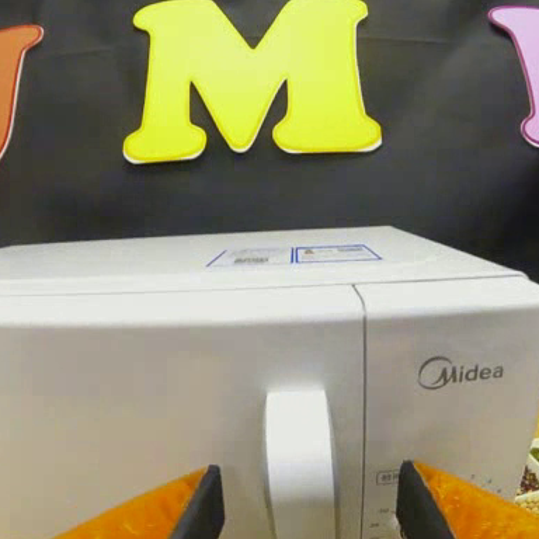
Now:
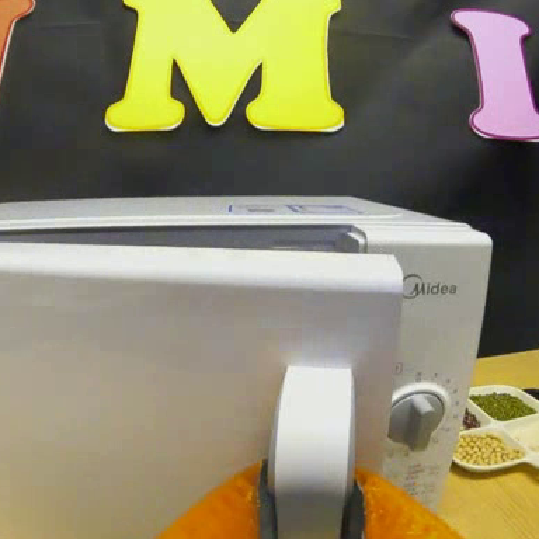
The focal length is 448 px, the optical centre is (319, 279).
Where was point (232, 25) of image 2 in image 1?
[250, 41]
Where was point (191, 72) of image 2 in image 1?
[211, 94]
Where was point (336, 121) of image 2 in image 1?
[372, 139]
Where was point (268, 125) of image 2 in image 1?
[298, 148]
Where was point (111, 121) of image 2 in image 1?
[130, 152]
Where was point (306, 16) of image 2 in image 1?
[330, 26]
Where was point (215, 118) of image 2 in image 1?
[240, 143]
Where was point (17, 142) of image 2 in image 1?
[37, 177]
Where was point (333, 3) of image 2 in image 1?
[358, 9]
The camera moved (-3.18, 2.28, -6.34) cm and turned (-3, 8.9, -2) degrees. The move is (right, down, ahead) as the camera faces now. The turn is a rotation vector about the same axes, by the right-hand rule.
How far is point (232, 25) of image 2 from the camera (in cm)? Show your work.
Match in image 1: (250, 41)
Lens distortion: too large to triangulate
Depth ≈ 57.3 cm
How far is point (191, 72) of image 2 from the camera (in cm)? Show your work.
Match in image 1: (211, 94)
Lens distortion: too large to triangulate
Depth ≈ 57.1 cm
